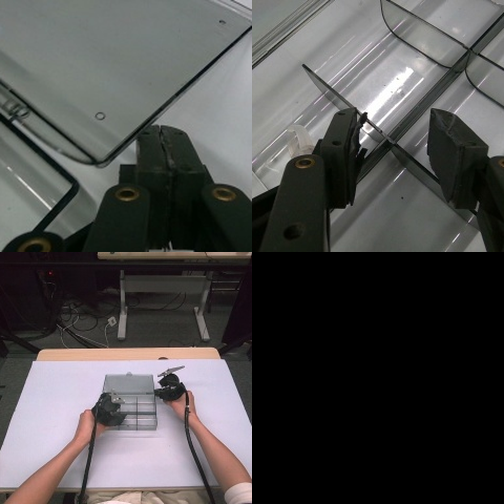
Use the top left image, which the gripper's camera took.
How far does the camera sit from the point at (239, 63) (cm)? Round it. 14 centimeters
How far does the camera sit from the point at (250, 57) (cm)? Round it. 14 centimeters
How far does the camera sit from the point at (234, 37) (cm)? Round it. 14 centimeters
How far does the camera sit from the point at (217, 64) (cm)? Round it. 14 centimeters
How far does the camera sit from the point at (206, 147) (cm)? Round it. 12 centimeters
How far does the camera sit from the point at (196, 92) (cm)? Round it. 13 centimeters
